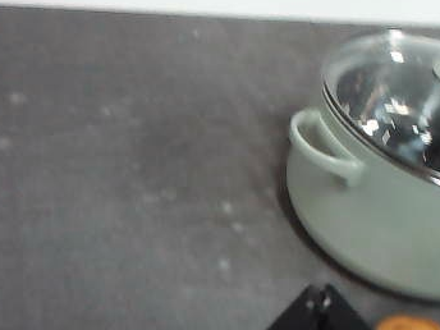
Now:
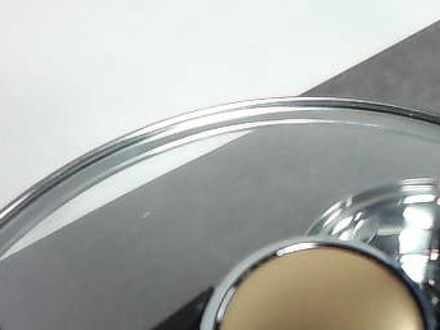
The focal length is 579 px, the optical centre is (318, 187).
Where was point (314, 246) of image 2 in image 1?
moved
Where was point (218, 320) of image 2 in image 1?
moved
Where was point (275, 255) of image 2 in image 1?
moved
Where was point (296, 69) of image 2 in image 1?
out of view
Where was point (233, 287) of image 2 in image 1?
moved
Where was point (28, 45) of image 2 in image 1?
out of view
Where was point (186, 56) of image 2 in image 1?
out of view
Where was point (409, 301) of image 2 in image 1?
moved
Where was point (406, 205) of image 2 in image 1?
out of view
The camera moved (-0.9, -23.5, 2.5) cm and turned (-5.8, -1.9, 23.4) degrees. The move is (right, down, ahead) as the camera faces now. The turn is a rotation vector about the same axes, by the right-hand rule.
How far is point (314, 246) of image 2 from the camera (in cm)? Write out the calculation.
In image 1: it moved, so can't triangulate
Estimated depth ≈ 11.1 cm
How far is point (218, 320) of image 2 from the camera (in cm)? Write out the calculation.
In image 1: it moved, so can't triangulate
Estimated depth ≈ 10.1 cm
